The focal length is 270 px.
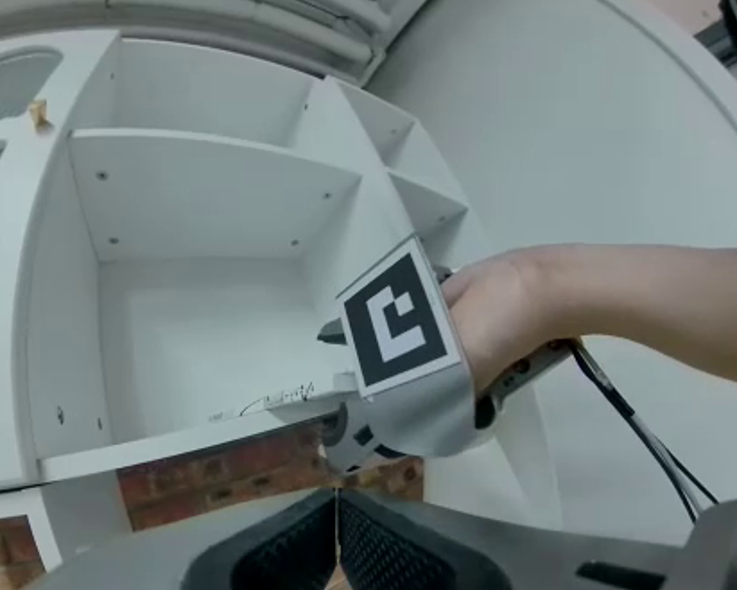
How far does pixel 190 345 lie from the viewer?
14.56 inches

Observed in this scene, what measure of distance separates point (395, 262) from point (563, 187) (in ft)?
3.019

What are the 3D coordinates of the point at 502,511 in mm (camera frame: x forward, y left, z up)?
(351, -247, -354)

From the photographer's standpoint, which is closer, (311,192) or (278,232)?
(311,192)

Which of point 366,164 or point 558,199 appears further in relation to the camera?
point 558,199

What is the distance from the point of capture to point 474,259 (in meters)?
0.599

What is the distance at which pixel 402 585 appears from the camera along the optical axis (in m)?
0.053

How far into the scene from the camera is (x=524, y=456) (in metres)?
0.463

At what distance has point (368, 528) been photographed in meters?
0.071

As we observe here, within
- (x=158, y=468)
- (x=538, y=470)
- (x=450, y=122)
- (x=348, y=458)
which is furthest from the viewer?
(x=450, y=122)

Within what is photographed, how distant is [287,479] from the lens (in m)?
0.411

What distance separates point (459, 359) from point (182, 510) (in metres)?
0.490

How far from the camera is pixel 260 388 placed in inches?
16.06

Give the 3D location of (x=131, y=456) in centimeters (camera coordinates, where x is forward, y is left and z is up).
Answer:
(11.3, 15.0, -9.6)

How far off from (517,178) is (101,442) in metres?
1.173

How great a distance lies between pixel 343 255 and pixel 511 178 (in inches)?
28.67

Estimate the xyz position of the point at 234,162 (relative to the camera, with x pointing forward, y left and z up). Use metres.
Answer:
(0.317, 0.164, 0.176)

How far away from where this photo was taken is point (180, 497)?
11.39 inches

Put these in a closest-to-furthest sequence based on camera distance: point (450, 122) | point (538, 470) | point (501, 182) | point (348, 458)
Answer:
point (348, 458) → point (538, 470) → point (501, 182) → point (450, 122)

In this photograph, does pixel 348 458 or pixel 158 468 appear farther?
pixel 158 468

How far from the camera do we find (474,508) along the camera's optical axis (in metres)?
0.357

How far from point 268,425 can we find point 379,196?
0.354 metres

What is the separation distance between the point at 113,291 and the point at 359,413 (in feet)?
1.473
